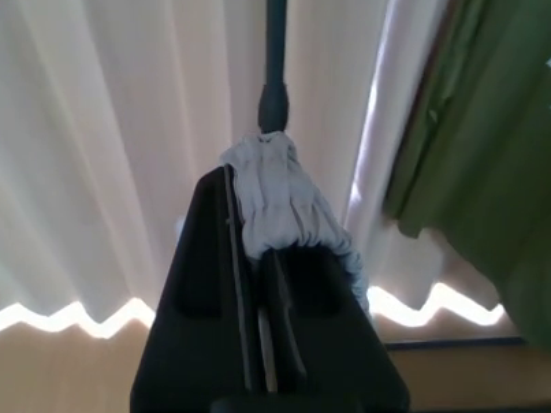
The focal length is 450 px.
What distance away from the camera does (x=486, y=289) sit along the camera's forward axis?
1169 millimetres

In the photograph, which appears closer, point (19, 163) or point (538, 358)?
point (19, 163)

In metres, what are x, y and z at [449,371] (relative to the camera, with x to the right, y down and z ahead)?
(0.422, 0.408, 1.167)

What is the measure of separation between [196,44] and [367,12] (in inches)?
9.26

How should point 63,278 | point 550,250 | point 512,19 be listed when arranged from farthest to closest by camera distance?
point 63,278
point 550,250
point 512,19

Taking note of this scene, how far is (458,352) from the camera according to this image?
1199mm

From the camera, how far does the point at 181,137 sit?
751 mm

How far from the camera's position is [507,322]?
1245mm

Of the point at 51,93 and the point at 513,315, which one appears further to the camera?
the point at 513,315

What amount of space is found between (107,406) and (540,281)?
3.197ft

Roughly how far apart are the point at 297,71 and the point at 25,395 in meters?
1.059

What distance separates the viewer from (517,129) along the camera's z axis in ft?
2.101

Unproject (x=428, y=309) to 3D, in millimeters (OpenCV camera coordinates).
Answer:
(398, 273, 1246)

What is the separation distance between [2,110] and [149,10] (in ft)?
0.976

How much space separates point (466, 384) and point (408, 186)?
0.613 m

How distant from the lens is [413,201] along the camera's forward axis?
2.727ft

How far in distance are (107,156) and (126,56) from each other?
203mm

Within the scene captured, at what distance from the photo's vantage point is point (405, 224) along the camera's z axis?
2.883 feet

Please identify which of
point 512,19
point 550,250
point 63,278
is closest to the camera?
point 512,19

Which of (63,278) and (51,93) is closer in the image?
(51,93)

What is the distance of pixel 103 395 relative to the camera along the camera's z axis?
1.085 metres

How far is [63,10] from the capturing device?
534 mm

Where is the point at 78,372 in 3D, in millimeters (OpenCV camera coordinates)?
(-529, 448, 1120)
